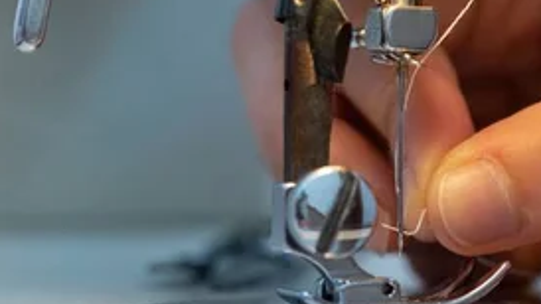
Prompt: Give me the depth of the presser foot at [336, 243].
Response: About 30.5 cm.

Prompt: What depth does the camera see the sewing machine needle at [399, 145] at?
Response: About 32.7 cm.

